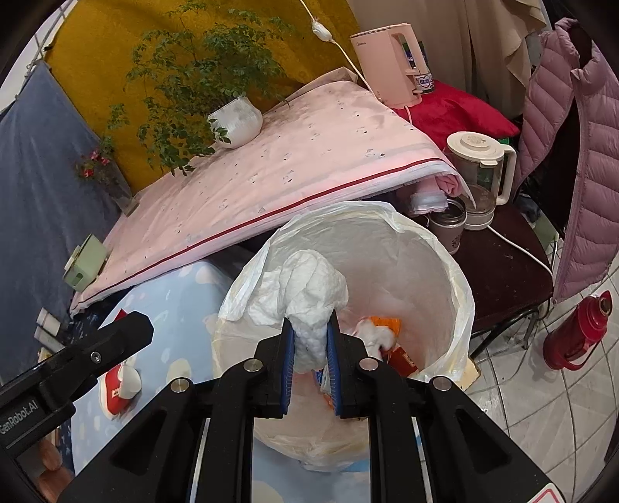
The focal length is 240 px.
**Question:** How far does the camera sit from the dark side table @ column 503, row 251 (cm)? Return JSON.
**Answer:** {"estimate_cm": 42.5}

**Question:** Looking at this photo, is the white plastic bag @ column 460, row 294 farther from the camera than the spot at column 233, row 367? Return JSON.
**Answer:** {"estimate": true}

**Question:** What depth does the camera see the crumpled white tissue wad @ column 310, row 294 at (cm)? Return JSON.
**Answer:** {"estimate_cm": 11.3}

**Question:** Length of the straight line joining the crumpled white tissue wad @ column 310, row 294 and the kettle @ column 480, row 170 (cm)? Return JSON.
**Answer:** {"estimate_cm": 49.8}

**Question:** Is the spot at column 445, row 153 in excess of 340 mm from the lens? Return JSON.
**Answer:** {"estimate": true}

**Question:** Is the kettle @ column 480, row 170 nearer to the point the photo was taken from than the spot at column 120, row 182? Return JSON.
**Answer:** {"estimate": true}

